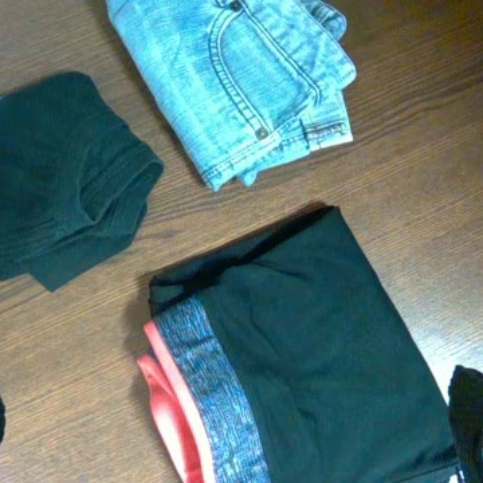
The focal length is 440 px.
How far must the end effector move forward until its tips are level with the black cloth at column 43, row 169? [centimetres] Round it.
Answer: 26 cm.
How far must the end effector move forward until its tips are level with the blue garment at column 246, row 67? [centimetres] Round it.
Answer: 31 cm.
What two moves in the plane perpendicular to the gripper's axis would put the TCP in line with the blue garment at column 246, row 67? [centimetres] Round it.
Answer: Right by 3 cm, up by 5 cm.
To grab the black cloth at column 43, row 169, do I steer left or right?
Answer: Left.
